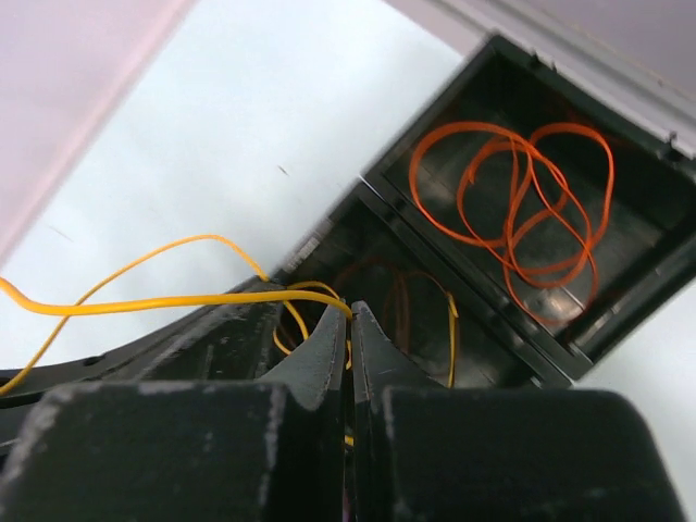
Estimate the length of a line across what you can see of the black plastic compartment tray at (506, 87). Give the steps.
Actual size ~ 17.9 cm
Edge pixels: (443, 93), (664, 300)
Size in the image = sqrt((664 - 443)**2 + (300 - 93)**2) = 303 px
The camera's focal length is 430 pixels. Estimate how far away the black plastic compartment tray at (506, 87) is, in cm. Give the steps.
Distance from the camera = focal length * actual size / size in the image = 430 * 17.9 / 303 = 25.4 cm
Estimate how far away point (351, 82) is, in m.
0.381
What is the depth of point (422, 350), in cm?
31.9
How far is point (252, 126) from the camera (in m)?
0.417
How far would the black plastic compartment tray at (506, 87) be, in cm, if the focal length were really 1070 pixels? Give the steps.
Distance from the camera = focal length * actual size / size in the image = 1070 * 17.9 / 303 = 63.2 cm
